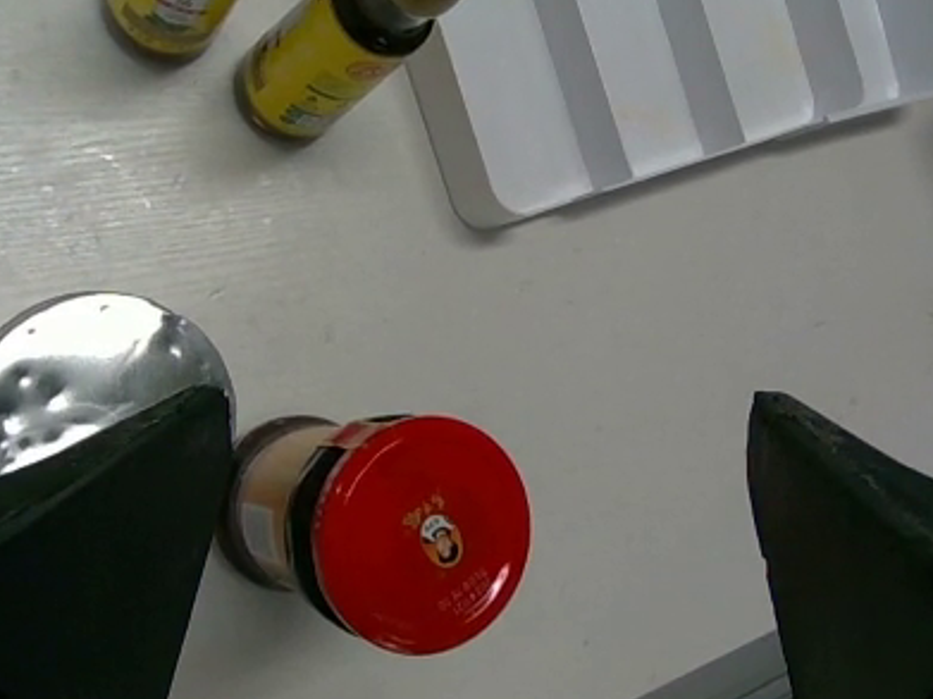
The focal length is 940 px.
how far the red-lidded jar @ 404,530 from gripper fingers ~119 mm
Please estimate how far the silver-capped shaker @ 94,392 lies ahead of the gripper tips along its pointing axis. ~33 mm
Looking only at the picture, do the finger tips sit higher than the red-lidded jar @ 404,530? yes
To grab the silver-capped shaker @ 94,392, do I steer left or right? left
